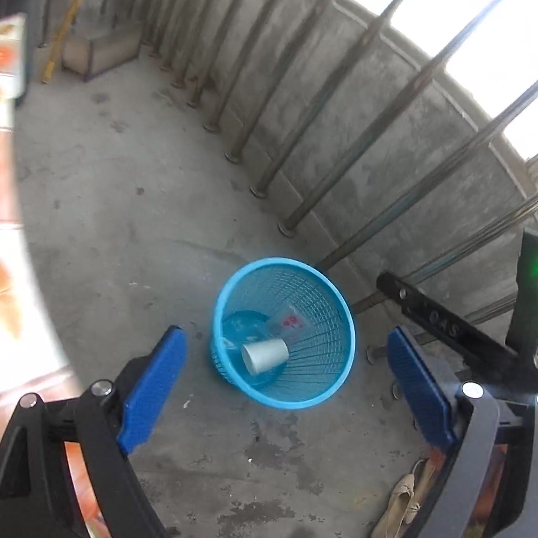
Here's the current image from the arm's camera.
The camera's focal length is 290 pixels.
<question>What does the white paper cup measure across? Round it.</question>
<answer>6 cm.</answer>
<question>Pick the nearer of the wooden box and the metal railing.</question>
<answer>The metal railing.</answer>
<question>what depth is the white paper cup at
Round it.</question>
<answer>54 cm.</answer>
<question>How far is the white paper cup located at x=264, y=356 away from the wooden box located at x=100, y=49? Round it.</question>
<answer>111 cm.</answer>
